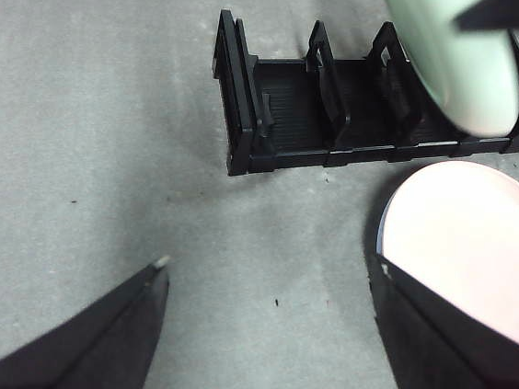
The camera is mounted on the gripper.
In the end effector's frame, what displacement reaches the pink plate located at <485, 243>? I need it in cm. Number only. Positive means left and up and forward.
(-20.1, -13.3, 24.1)
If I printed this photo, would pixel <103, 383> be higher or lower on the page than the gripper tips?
lower
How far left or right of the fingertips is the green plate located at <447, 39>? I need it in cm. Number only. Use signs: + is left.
-9.0
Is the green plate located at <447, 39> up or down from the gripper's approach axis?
up
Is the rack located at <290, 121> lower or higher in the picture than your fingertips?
higher
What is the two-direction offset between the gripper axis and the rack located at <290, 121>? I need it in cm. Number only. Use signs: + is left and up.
(-1.8, -2.8)
